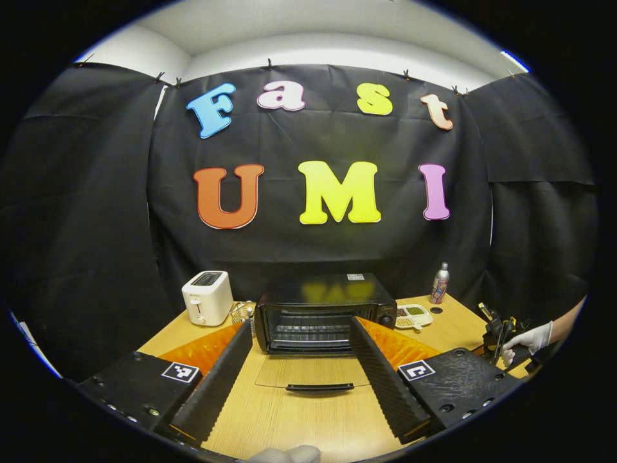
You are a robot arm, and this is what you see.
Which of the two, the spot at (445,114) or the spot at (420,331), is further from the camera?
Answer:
spot at (445,114)
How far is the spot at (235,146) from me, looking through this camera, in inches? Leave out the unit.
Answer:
30.6
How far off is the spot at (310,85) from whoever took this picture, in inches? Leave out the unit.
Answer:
30.1
